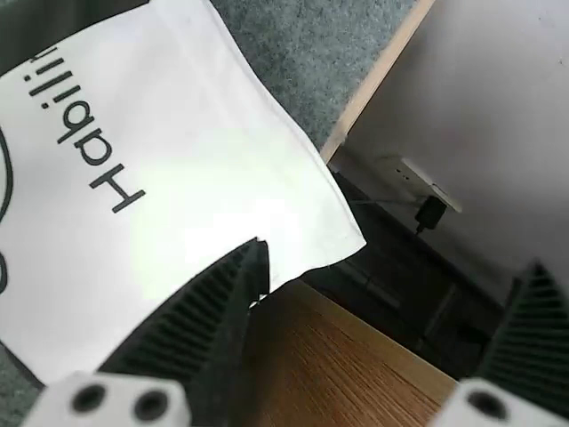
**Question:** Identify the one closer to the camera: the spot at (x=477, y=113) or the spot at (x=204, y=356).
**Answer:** The spot at (x=204, y=356)

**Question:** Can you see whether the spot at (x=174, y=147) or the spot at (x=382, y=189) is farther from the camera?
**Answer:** The spot at (x=382, y=189)

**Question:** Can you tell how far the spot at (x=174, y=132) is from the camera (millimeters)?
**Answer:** 200 mm

